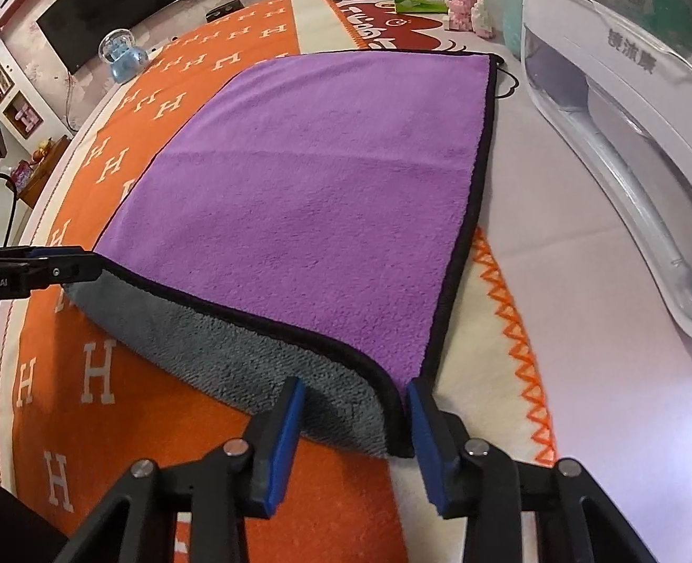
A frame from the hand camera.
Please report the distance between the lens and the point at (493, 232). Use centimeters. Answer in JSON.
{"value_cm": 15.9}

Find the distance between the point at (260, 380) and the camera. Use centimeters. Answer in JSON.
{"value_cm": 13.1}

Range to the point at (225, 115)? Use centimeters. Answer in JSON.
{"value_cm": 26.5}

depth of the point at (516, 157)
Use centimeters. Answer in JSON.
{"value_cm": 18.2}

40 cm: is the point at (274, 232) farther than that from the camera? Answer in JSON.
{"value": false}

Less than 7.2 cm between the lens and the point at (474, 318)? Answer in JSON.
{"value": false}

